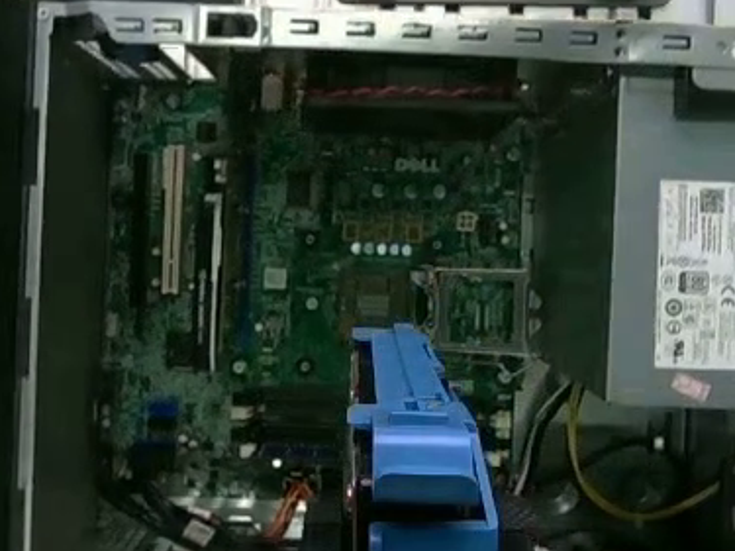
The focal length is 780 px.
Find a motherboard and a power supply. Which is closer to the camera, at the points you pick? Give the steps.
Motherboard: at (330, 263), depth ≈ 46.2 cm
Power supply: at (681, 246), depth ≈ 32.1 cm
Depths: 32.1 < 46.2
Answer: power supply
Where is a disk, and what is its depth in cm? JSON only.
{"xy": [416, 481], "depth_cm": 12.7}
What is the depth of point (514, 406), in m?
0.468
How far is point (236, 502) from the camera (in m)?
0.457
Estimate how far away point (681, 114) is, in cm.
32.1
